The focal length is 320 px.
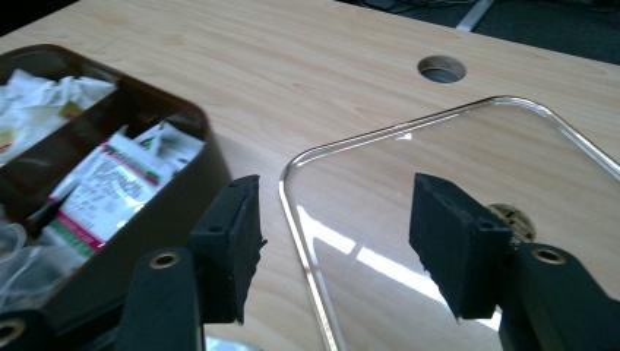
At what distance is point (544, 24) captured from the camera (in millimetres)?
1511

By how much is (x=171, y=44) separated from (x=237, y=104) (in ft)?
0.530

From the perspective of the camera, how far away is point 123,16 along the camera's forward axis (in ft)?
1.502

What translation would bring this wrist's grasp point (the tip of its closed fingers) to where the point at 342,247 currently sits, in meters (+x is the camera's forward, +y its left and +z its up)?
(0.111, -0.015, -0.042)

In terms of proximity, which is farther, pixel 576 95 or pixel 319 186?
pixel 576 95

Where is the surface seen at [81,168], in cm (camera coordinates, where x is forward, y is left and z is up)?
(21.1, 15.3, 0.5)

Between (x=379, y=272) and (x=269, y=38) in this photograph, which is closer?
(x=379, y=272)

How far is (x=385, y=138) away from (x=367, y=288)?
136 mm

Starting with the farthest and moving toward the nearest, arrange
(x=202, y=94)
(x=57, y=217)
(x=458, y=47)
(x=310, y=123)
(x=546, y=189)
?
(x=458, y=47), (x=202, y=94), (x=310, y=123), (x=546, y=189), (x=57, y=217)

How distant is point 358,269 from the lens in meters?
0.213

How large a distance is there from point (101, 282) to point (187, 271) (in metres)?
0.146

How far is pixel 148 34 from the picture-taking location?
42.3 centimetres

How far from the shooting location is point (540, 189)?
0.241 metres

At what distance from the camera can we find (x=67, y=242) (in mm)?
194

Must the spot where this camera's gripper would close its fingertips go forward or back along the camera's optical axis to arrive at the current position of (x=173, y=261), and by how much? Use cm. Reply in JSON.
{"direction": "back", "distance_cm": 4.7}

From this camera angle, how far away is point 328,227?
0.234 m

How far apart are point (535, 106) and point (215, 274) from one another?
13.29 inches

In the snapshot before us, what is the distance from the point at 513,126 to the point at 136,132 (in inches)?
13.57

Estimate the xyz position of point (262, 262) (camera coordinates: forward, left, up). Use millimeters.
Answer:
(220, 32, -60)

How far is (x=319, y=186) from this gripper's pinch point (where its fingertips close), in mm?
144

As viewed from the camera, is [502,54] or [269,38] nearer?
[502,54]

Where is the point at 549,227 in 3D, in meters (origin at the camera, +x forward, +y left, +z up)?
(0.223, -0.170, -0.036)

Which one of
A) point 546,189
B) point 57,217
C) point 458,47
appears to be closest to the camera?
point 57,217

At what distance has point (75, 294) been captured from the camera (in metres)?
0.160

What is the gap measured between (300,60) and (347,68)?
0.182 ft

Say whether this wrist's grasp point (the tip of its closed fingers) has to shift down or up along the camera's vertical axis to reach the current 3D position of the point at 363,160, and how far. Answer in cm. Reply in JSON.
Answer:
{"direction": "up", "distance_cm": 2.2}

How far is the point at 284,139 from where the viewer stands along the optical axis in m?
0.290
